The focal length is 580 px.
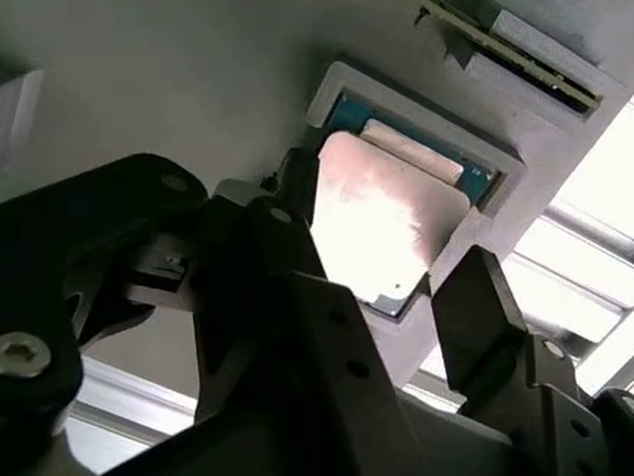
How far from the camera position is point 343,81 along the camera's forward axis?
143 mm

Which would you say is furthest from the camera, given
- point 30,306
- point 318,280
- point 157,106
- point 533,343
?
point 157,106

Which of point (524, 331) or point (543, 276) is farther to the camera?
point (543, 276)

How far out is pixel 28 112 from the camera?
0.164 m

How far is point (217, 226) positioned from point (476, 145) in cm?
7.3

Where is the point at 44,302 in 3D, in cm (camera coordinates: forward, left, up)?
(7.6, 3.5, -0.8)

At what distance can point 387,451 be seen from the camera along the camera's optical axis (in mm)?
69

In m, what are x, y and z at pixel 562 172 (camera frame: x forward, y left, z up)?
(0.162, -0.070, 0.019)

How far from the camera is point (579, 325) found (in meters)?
0.196

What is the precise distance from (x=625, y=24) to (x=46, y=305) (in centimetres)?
14.4

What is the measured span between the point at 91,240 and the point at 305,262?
1.41 inches

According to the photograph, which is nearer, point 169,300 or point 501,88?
point 169,300

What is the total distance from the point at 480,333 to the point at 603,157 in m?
0.071

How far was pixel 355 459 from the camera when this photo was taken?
0.066 metres

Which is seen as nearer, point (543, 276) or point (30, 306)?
point (30, 306)

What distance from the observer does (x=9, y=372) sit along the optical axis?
0.213 feet

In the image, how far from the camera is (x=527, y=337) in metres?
0.124

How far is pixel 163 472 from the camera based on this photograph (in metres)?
0.064

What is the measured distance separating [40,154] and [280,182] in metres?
0.079

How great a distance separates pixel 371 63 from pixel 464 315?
0.069 meters

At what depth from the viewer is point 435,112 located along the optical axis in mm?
153

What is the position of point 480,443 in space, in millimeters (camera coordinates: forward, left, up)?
(87, -25, -32)

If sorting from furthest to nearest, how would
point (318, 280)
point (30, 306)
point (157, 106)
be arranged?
point (157, 106)
point (318, 280)
point (30, 306)
